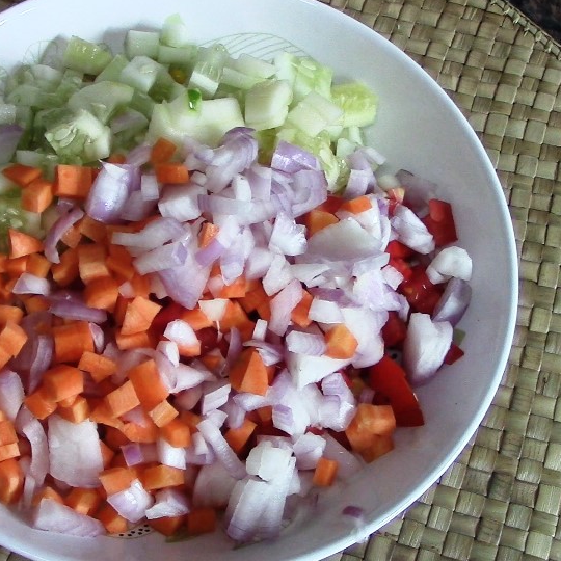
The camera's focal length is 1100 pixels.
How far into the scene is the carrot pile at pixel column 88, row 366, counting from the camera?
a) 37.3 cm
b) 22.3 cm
a
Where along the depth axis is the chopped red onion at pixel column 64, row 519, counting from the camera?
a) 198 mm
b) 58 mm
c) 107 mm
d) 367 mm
d
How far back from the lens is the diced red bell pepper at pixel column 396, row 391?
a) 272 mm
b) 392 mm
b
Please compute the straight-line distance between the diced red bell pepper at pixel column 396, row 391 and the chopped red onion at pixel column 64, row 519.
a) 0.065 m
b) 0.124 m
b
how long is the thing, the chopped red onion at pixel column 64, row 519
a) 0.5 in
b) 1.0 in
b
